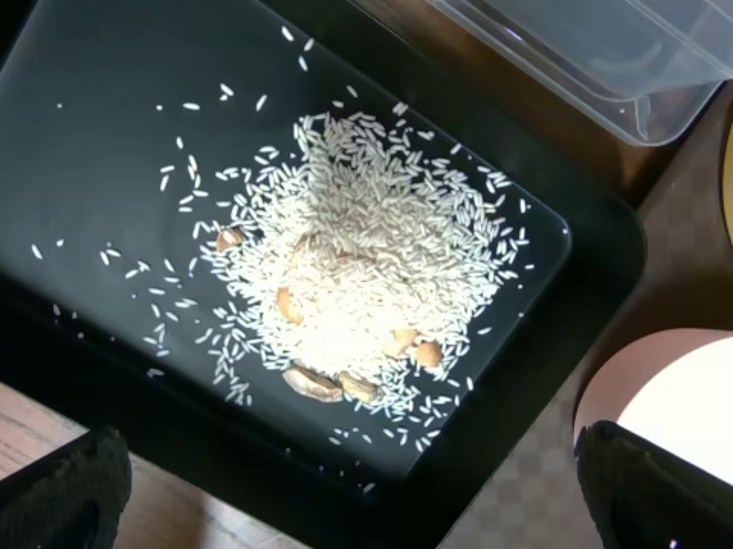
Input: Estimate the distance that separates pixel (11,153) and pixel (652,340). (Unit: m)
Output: roughly 0.295m
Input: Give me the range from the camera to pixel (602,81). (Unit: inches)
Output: roughly 8.4in
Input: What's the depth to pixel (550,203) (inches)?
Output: roughly 8.8in
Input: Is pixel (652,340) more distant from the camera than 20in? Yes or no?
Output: no
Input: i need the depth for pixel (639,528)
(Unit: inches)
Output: roughly 3.2in
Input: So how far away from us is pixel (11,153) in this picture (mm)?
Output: roughly 202mm
